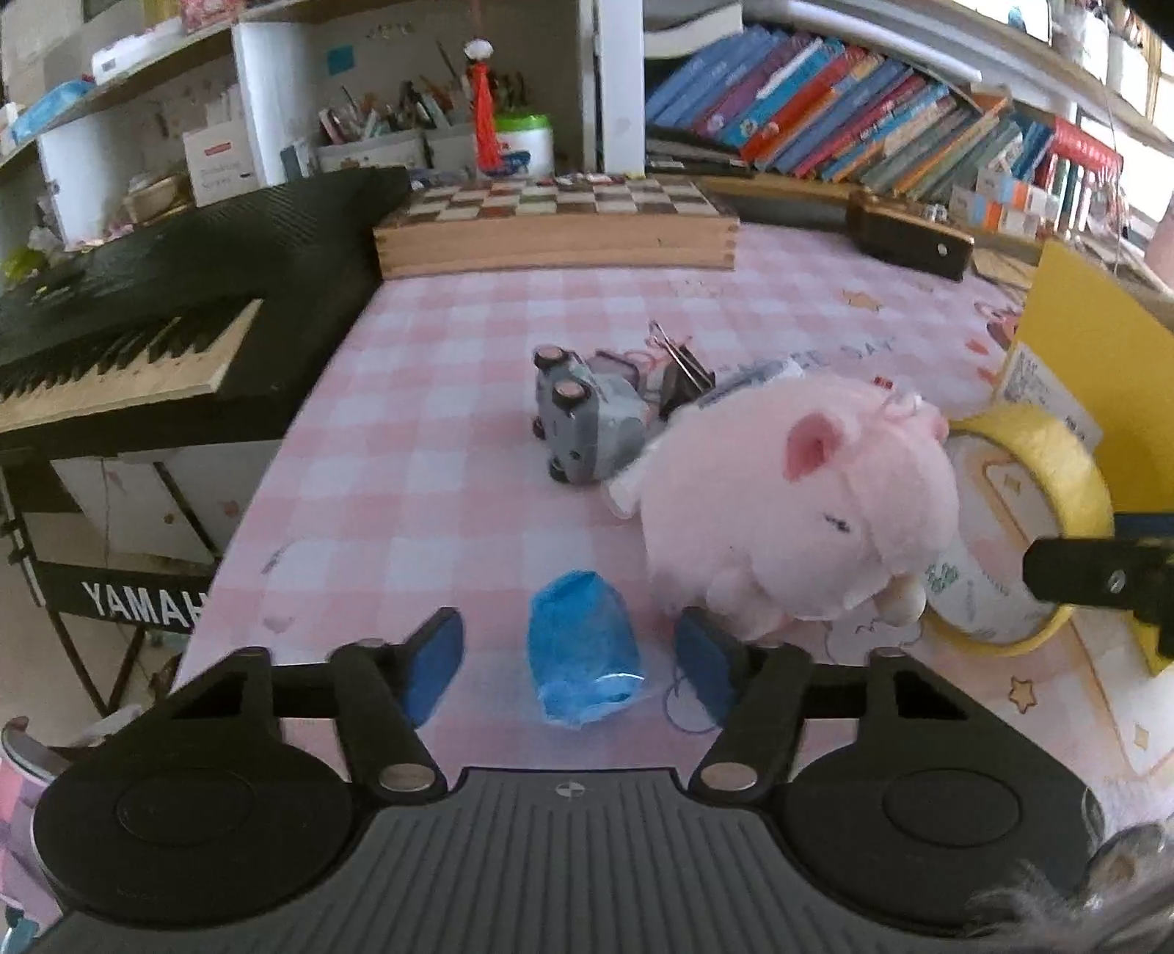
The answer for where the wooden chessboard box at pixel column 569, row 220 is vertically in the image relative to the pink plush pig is up.
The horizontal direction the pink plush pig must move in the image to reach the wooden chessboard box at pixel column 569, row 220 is left.
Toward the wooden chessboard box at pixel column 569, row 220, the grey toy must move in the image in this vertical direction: up.
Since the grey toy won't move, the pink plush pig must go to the left in the image to meet it.
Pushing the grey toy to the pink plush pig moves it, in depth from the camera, closer
